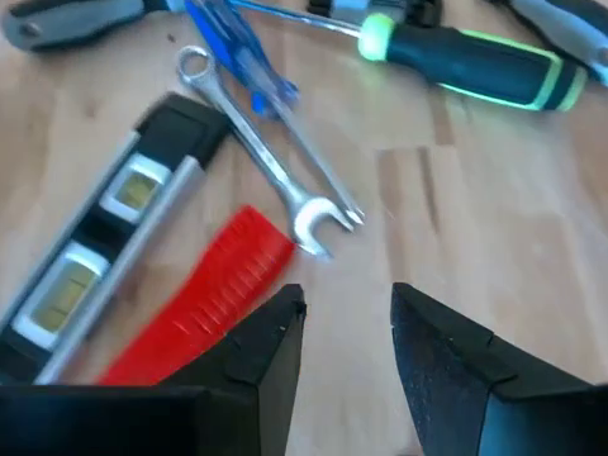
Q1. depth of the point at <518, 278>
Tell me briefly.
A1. It's 18.5 cm away.

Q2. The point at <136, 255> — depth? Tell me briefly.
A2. Approximately 18.6 cm.

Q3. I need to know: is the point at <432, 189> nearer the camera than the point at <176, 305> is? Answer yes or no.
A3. No.

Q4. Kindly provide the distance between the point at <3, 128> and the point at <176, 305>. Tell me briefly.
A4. ~15.4 cm

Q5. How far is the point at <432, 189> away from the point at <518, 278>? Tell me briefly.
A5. Around 5.8 cm, point to point.

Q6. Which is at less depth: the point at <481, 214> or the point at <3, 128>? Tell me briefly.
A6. Looks like the point at <481, 214>.

